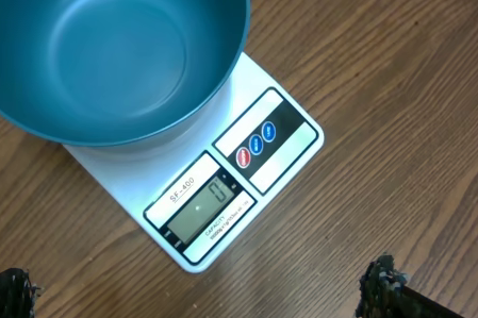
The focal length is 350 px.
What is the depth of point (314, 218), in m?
0.274
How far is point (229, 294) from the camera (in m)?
0.263
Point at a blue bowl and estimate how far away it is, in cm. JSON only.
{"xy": [98, 53], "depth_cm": 25.6}
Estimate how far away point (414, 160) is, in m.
0.284
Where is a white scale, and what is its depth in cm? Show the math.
Location: (195, 178)
Endpoints: (129, 213), (270, 77)
Span in pixels = sqrt((270 - 129)^2 + (213 - 77)^2) = 196 px
Real span ≈ 15.0 cm
Distance = focal length * real span / span in pixels = 350 * 15.0 / 196 = 26.8 cm
